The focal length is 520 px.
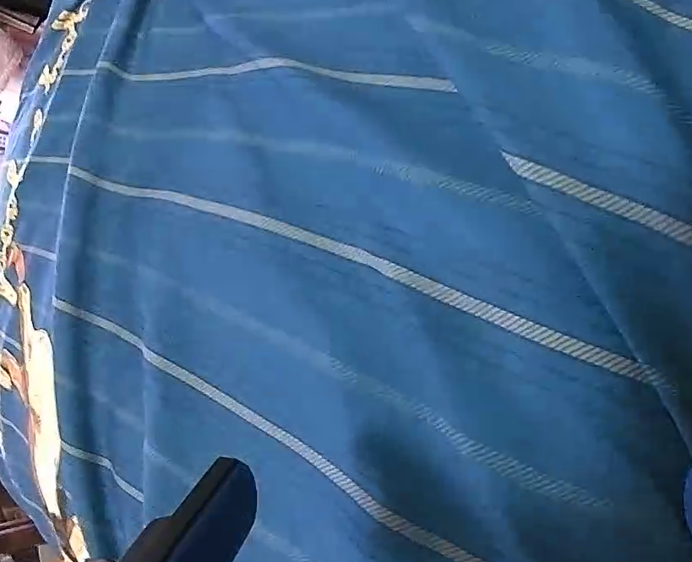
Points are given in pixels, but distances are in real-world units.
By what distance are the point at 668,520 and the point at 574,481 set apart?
0.024 m

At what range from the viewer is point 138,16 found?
10.77 inches

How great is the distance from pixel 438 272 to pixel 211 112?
131 mm

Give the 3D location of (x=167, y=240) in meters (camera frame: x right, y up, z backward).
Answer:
(-0.075, 0.017, -0.208)

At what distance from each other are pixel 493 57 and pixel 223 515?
0.423 ft

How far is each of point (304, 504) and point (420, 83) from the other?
128mm

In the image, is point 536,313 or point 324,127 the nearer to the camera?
point 536,313

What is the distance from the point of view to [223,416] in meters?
0.172

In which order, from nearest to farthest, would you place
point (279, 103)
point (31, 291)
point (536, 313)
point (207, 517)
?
point (207, 517)
point (536, 313)
point (279, 103)
point (31, 291)

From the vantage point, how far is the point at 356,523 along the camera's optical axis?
0.440 ft

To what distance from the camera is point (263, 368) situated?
16.4cm

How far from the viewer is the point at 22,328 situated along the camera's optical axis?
29.9cm

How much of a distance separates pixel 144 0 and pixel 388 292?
266 mm

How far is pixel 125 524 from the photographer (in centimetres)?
20.5

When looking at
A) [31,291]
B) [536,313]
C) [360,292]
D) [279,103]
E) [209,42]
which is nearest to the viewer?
[536,313]

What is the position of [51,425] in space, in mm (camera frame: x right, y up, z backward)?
(-174, -77, -256)

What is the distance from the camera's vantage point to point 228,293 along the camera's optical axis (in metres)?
0.180

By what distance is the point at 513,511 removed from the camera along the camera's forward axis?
110 millimetres

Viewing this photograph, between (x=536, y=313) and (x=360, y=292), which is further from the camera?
(x=360, y=292)

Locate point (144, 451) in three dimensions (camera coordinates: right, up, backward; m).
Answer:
(-0.086, -0.067, -0.195)

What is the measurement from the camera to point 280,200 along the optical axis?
173mm

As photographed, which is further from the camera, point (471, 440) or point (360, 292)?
point (360, 292)

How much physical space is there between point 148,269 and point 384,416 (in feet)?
0.425
